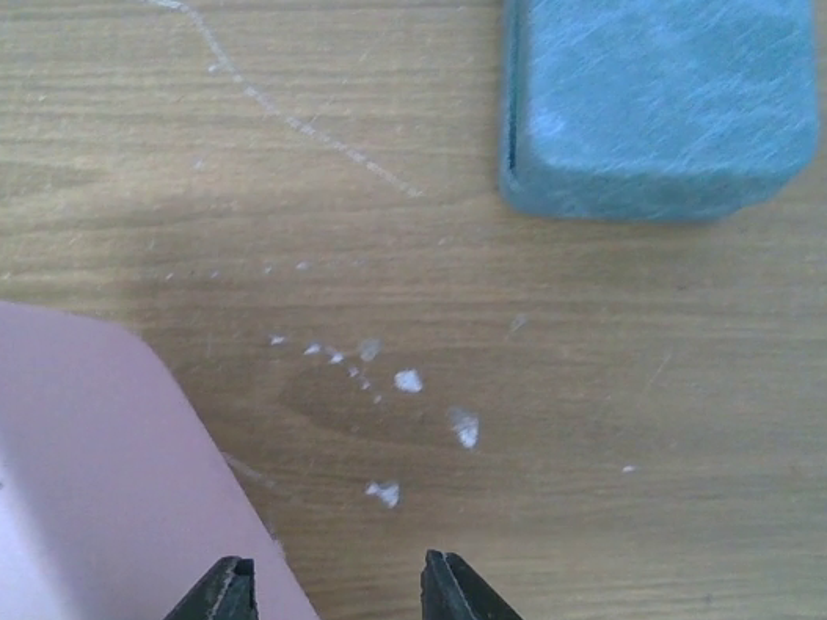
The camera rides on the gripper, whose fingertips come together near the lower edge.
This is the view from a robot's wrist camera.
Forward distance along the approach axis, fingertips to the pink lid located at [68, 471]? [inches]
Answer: 0.6 in
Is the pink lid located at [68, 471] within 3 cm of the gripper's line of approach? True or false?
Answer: False
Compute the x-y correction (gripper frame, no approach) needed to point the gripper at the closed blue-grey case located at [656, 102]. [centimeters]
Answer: 7.4 cm to the right, then 6.7 cm up
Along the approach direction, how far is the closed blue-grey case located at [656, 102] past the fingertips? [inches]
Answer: 3.3 in
